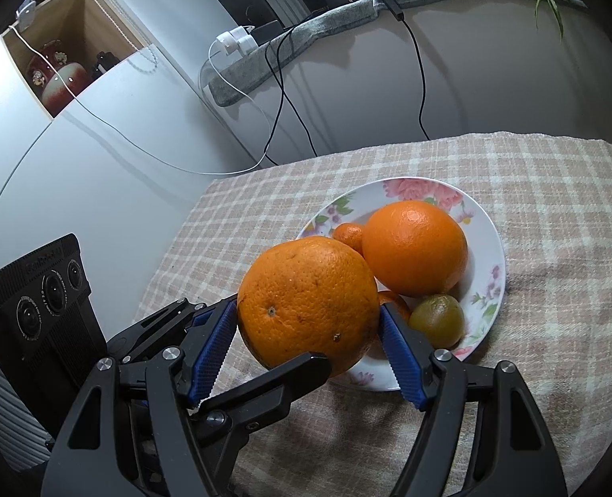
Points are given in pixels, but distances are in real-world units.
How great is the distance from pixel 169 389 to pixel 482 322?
15.5 centimetres

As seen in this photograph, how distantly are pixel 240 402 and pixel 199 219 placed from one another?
17.32 inches

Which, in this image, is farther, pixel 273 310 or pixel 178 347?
pixel 273 310

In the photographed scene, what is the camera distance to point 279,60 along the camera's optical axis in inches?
13.89

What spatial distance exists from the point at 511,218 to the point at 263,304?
21.2 cm

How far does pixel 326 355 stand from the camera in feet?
0.286

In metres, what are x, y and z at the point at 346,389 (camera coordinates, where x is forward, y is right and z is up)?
(0.157, 0.029, -0.104)

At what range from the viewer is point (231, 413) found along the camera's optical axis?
0.069 meters

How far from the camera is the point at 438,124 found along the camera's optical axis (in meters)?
0.367

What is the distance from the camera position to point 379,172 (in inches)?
10.77

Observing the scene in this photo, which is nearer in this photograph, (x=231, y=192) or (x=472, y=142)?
(x=472, y=142)

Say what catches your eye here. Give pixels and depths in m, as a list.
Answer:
- greenish fruit [436,321]: 0.115 m
- large orange [306,301]: 0.096 m
- flowered plate [490,244]: 0.134 m

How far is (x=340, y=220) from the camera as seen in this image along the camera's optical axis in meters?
0.228

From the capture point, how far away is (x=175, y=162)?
1.545 feet

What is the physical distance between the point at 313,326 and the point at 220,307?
0.141ft

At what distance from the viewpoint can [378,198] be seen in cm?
21.7

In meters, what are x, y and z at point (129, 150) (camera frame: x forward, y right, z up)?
(0.377, -0.362, 0.198)

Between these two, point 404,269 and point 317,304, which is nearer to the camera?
point 317,304
